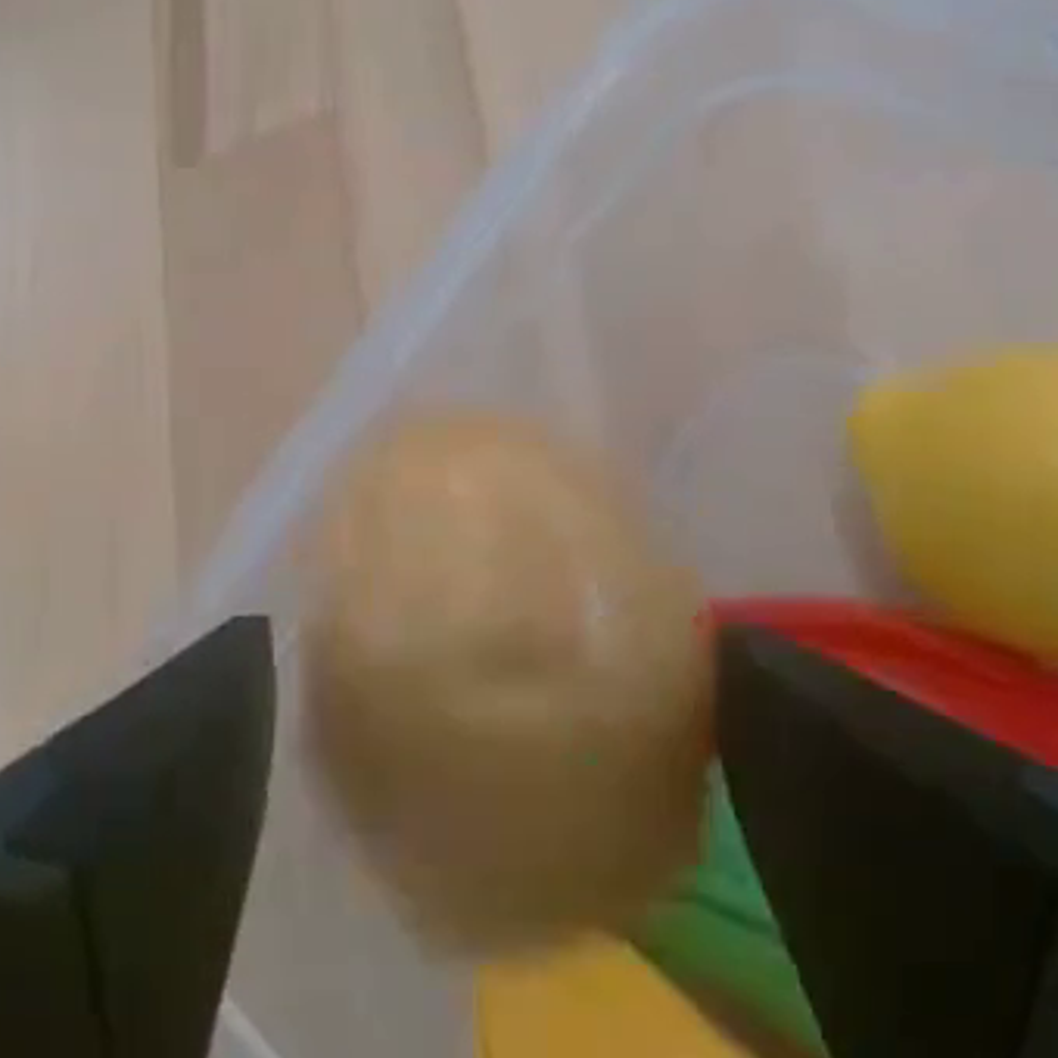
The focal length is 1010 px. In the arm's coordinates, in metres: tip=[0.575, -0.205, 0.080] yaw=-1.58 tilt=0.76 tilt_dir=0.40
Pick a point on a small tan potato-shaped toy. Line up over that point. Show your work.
Small tan potato-shaped toy: pixel (505, 651)
Where the gripper would land: (492, 693)
Offset right in the picture ~ 0.003 m
Offset up in the picture ~ 0.004 m
Picture right, in the arm's axes = (cos(yaw), sin(yaw)) = (cos(-1.58), sin(-1.58)) = (-0.009, -1.000)
Picture up, in the arm's axes = (-sin(yaw), cos(yaw)) = (1.000, -0.009)
Move = offset right * picture right + offset up * picture up = 0.003 * (-0.009, -1.000) + 0.004 * (1.000, -0.009) = (0.004, -0.003) m
Goal = tip + move = (0.575, -0.205) + (0.004, -0.003) = (0.579, -0.208) m
Distance to move = sqrt(0.004**2 + (-0.003)**2) = 0.005 m
Lined up before moving (within 0.02 m)? 0.005 < 0.02, so yes
